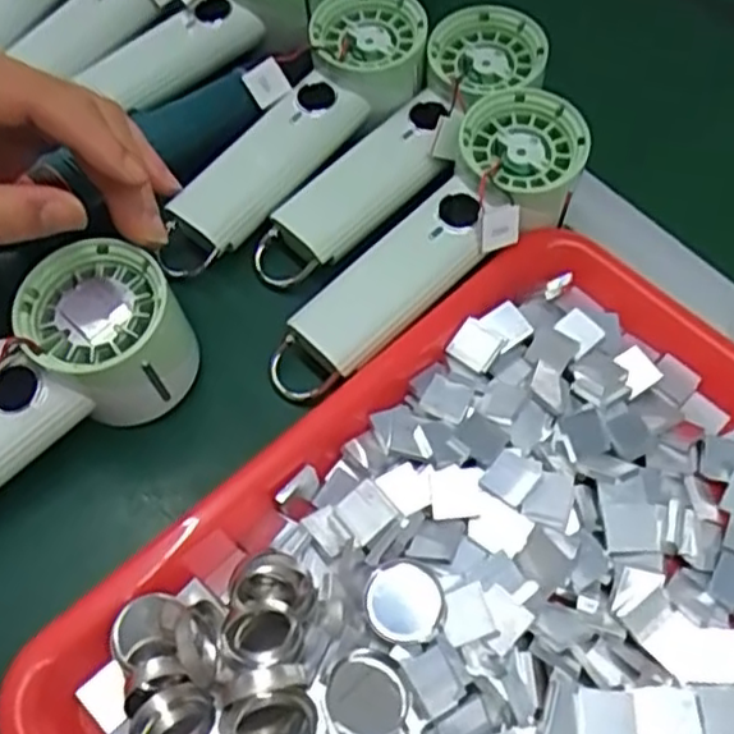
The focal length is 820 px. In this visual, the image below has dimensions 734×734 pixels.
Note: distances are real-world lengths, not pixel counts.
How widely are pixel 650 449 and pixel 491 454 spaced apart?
74 mm

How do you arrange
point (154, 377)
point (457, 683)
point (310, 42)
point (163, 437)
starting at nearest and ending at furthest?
point (457, 683) → point (154, 377) → point (163, 437) → point (310, 42)

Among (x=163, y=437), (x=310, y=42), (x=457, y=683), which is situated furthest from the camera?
(x=310, y=42)

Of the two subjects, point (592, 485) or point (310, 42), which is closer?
point (592, 485)

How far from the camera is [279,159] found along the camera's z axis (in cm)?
42.4

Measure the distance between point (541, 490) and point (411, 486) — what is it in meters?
0.055

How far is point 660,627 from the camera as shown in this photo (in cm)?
33.1

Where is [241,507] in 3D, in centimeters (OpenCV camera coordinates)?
(-5.2, 5.8, 34.0)

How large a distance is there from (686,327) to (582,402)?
2.62 inches

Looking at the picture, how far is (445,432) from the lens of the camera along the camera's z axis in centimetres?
35.8

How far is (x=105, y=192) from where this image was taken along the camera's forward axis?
328 mm

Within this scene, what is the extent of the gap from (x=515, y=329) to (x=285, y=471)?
126mm

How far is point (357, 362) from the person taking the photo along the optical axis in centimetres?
37.2

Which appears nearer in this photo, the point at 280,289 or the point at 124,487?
the point at 124,487

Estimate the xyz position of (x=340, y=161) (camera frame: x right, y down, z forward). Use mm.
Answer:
(-13, -106, 420)

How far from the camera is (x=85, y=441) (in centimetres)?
37.6

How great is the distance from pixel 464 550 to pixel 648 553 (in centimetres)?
7.5

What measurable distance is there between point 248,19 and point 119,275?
20.1cm

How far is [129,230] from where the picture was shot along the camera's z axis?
1.098 ft

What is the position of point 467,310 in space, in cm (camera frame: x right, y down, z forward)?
(4.8, -2.7, 39.2)

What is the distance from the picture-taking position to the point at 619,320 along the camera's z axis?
40.1 cm

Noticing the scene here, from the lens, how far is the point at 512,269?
0.401 m

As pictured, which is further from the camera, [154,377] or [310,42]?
[310,42]
